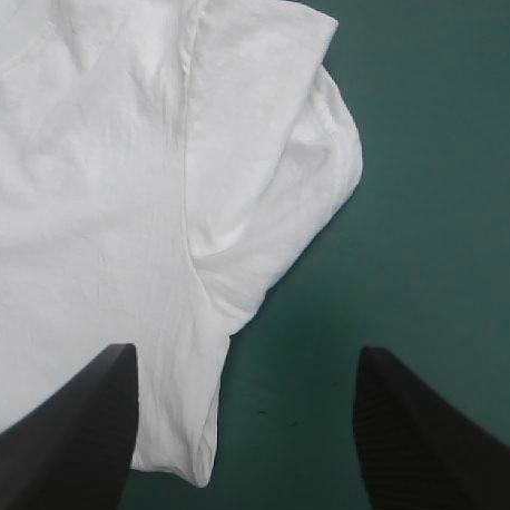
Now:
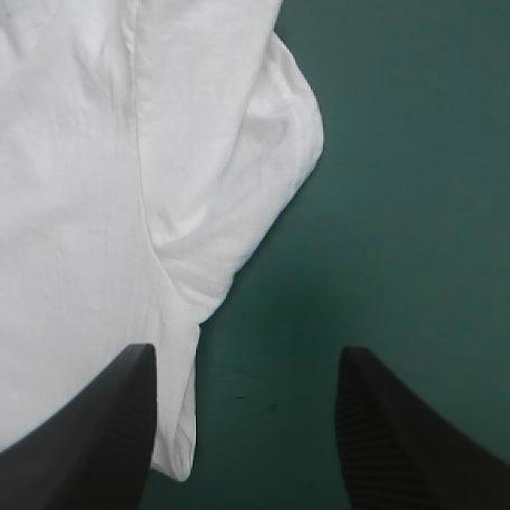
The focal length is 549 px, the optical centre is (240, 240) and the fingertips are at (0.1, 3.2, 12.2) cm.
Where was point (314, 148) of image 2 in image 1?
[352, 176]
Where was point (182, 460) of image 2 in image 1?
[203, 467]
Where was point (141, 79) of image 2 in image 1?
[194, 100]
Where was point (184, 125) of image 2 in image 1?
[230, 145]
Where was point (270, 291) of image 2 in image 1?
[300, 310]
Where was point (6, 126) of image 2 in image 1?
[61, 134]
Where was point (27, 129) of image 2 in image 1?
[80, 139]
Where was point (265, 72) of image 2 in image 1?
[310, 102]
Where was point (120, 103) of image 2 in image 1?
[171, 120]
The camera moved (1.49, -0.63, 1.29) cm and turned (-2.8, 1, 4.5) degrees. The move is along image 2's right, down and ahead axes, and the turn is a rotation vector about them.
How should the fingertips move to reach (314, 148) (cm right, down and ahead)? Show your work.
In image 1: (352, 176)
Lens distortion: small
Corrected for the turn = (352, 176) rotated by (2.8, -1, -4.5) degrees = (336, 141)
Disparity in x = 336 - 314 = 22 px
Pixels from centre = 336 - 240 = 96 px
Depth = (focal length * move right - pixels from centre * move ahead) / disparity = (549 * 1.49 - 96 * 1.29) / 22 = (818.01 - 123.84) / 22 = 694.17 / 22 = 31.6 cm
Right of the camera = (x - centre x) * depth / focal length = (314 - 240) * 31.6 / 549 = 4.3 cm
Down from the camera = (y - centre y) * depth / focal length = (148 - 240) * 31.6 / 549 = -5.3 cm
From the fingertips = (right, down, depth) - fingertips = (4.3, -5.3, 31.6) - (0.1, 3.2, 12.2) = (4.2, -8.5, 19.4) cm
Between the fingers? no
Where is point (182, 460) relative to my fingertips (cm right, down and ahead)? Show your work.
In image 1: (203, 467)
Lens distortion: small
Corrected for the turn = (203, 467) rotated by (2.8, -1, -4.5) degrees = (211, 439)
Disparity in x = 211 - 182 = 29 px
Pixels from centre = 211 - 240 = -29 px
Depth = (focal length * move right - pixels from centre * move ahead) / disparity = (549 * 1.49 - (-29) * 1.29) / 29 = (818.01 - (-37.41)) / 29 = 855.42 / 29 = 29.5 cm
Right of the camera = (x - centre x) * depth / focal length = (182 - 240) * 29.5 / 549 = -3.1 cm
Down from the camera = (y - centre y) * depth / focal length = (460 - 240) * 29.5 / 549 = 11.8 cm
From the fingertips = (right, down, depth) - fingertips = (-3.1, 11.8, 29.5) - (0.1, 3.2, 12.2) = (-3.2, 8.6, 17.3) cm
Between the fingers? no
